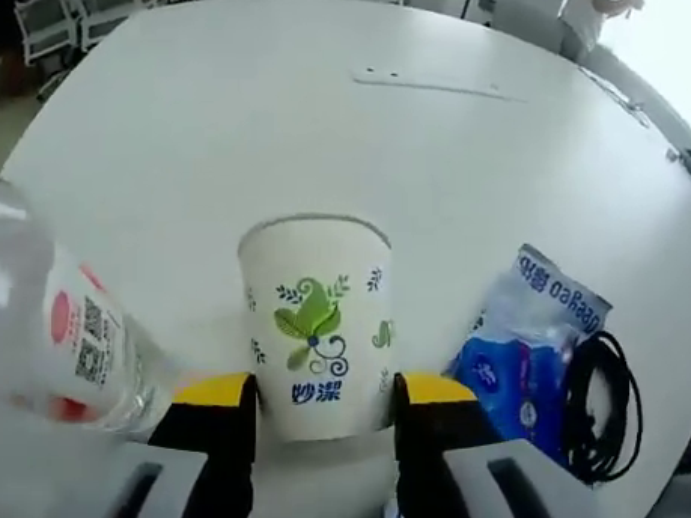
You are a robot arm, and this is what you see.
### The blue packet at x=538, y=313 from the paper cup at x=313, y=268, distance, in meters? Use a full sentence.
Taking depth into account, the blue packet at x=538, y=313 and the paper cup at x=313, y=268 are 0.169 meters apart.

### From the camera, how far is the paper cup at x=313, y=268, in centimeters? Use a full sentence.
Along the camera's viewing axis, the paper cup at x=313, y=268 is 10.5 centimeters out.

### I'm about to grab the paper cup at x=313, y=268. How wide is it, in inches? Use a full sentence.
For the paper cup at x=313, y=268, the width is 2.0 inches.

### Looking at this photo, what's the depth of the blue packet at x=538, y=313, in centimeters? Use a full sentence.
From where the picture was taken, the blue packet at x=538, y=313 is about 17.5 centimeters away.

